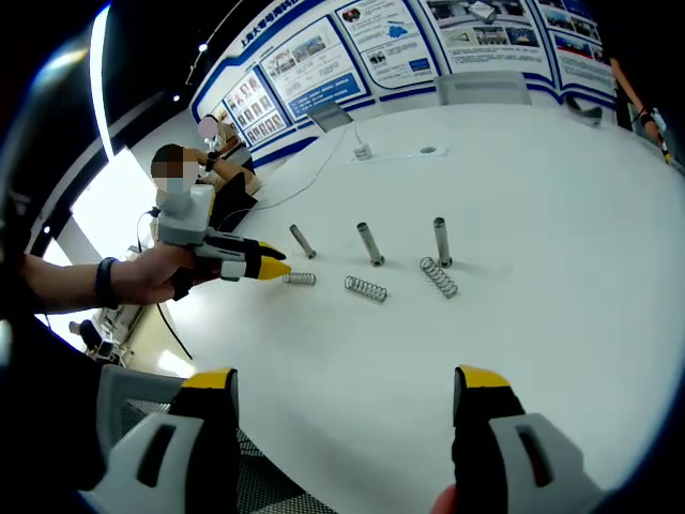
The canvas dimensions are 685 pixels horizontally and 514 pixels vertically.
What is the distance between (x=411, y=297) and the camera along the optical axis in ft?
0.713

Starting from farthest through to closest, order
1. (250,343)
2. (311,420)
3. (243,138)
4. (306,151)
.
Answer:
(243,138)
(306,151)
(250,343)
(311,420)

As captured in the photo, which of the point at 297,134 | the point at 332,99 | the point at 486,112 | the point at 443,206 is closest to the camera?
the point at 443,206

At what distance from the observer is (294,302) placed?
28.1 centimetres

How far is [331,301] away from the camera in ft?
0.847

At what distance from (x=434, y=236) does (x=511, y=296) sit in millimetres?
122

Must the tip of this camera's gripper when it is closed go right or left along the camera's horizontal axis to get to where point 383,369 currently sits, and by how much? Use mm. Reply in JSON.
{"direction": "right", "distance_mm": 28}

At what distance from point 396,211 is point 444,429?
287 mm

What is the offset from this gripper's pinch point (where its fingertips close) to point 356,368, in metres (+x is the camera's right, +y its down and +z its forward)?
(0.005, 0.031, 0.063)

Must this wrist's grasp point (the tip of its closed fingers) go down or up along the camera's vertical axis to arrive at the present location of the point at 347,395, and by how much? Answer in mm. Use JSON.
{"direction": "down", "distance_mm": 52}

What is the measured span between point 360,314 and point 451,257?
117mm

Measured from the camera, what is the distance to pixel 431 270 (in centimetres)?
22.0

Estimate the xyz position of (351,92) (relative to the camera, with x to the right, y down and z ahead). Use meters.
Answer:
(0.048, -1.799, 1.839)

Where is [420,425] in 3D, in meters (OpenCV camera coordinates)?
(0.055, 0.121, 0.133)

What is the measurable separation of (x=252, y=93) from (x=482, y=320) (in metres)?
3.549

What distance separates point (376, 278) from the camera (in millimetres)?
254

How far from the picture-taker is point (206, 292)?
1.351 ft

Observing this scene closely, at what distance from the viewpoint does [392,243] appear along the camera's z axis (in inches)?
11.10

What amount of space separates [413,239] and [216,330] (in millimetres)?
327

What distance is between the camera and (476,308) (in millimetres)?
178

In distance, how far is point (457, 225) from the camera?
25.6 cm

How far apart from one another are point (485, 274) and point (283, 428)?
25.0 centimetres

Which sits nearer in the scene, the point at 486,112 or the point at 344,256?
the point at 344,256

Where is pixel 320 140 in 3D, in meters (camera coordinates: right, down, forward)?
(-0.129, -0.612, 0.980)

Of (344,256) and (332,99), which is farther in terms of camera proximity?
(332,99)

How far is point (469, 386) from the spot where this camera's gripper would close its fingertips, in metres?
0.069
